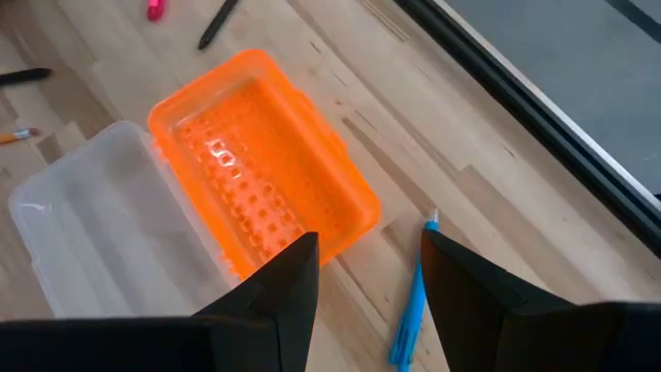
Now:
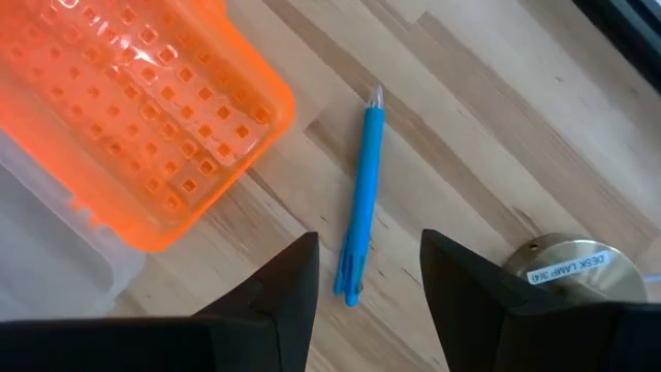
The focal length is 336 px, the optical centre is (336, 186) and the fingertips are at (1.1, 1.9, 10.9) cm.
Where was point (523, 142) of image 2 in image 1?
[541, 262]
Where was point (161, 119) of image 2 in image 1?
[284, 209]
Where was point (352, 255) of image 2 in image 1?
[407, 331]
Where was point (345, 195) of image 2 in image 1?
[405, 285]
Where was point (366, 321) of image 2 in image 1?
out of view
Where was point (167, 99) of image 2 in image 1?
[290, 197]
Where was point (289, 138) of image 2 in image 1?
[370, 235]
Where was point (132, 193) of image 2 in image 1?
[251, 258]
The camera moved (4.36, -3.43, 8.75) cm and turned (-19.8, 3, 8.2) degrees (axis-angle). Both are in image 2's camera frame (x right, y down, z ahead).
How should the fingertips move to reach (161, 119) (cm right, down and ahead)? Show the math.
In image 1: (284, 209)
Lens distortion: small
Without the rotation = (284, 209) rotated by (19.8, -3, -8.2) degrees = (259, 99)
Shift in x = 259 − 161 = 98 px
Pixels from centre = 259 − 336 = -77 px
Depth = (focal length × move right − pixels from centre × move ahead) / shift = (336 × 4.36 − (-77) × 8.75) / 98 = (1464.96 − (-673.75)) / 98 = 2138.71 / 98 = 21.8 cm
Right of the camera = (x − centre x) × depth / focal length = (161 − 336) × 21.8 / 336 = -11.4 cm
Down from the camera = (y − centre y) × depth / focal length = (119 − 186) × 21.8 / 336 = -4.3 cm
From the fingertips = (right, down, depth) − fingertips = (-11.4, -4.3, 21.8) − (1.1, 1.9, 10.9) = (-12.5, -6.2, 10.9) cm
Between the fingers? no
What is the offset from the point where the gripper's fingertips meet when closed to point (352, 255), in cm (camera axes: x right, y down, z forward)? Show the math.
In image 1: (407, 331)
Lens distortion: small
Without the rotation = (407, 331) rotated by (19.8, -3, -8.2) degrees = (394, 197)
Shift in y = 197 − 255 = -58 px
Pixels from centre = 197 − 186 = 11 px
Depth = (focal length × move down − pixels from centre × move ahead) / shift = (336 × (-3.43) − 11 × 8.75) / (-58) = (-1152.48 − 96.25) / (-58) = -1248.73 / (-58) = 21.5 cm
Right of the camera = (x − centre x) × depth / focal length = (352 − 336) × 21.5 / 336 = 1.0 cm
Down from the camera = (y − centre y) × depth / focal length = (255 − 186) × 21.5 / 336 = 4.4 cm
From the fingertips = (right, down, depth) − fingertips = (1.0, 4.4, 21.5) − (1.1, 1.9, 10.9) = (-0.1, 2.5, 10.6) cm
Between the fingers? no
